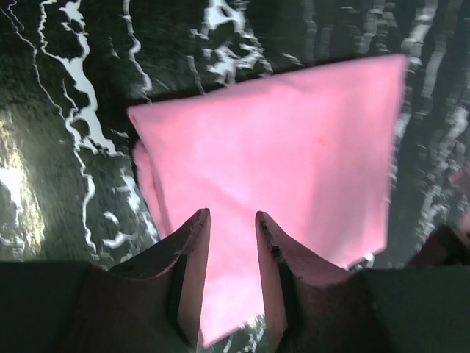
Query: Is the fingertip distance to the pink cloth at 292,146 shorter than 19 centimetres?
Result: Yes.
